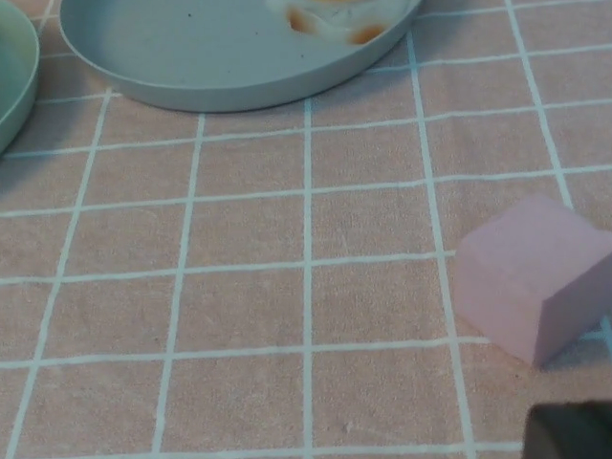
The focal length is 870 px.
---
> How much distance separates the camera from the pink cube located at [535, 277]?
25.7 centimeters
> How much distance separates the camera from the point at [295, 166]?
35.8 centimeters
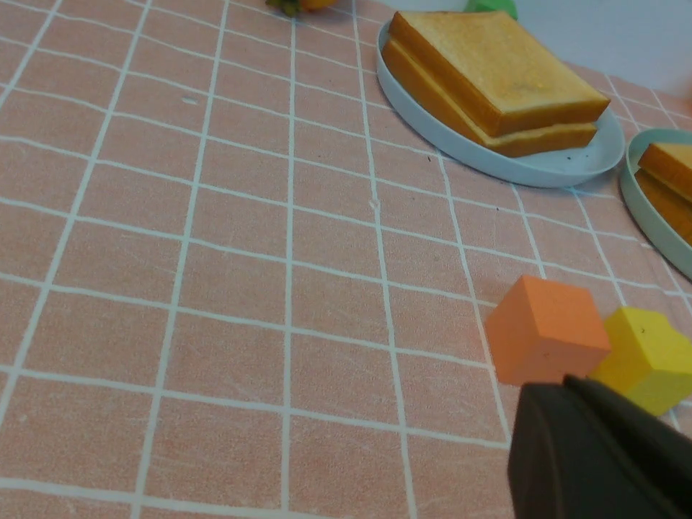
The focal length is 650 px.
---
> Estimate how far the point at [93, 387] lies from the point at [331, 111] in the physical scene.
23.8 centimeters
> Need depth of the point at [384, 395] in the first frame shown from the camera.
27.4 centimeters
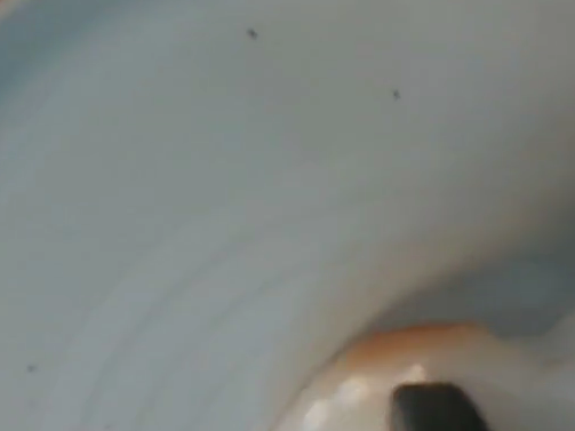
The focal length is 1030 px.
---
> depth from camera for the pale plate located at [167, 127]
13.2 centimeters
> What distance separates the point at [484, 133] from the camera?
13.8 centimeters
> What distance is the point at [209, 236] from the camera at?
13.9 centimeters
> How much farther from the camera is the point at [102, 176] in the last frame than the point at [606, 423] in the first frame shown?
3.1 centimeters
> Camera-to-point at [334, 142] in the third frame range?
13.7 centimeters
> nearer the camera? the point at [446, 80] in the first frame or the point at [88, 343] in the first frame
the point at [88, 343] in the first frame
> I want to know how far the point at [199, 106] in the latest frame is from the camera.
13.2 centimeters
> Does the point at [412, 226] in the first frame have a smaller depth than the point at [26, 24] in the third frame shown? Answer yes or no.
no
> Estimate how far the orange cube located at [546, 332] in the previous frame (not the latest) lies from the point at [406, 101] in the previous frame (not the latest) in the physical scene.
19.9 centimeters
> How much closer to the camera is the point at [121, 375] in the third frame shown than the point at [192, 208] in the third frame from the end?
20.3 centimeters
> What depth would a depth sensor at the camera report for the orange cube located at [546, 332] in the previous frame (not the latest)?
27.7 centimeters
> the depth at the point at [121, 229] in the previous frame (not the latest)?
28.0 centimeters
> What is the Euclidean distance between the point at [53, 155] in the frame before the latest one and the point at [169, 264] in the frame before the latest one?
8.0 centimeters
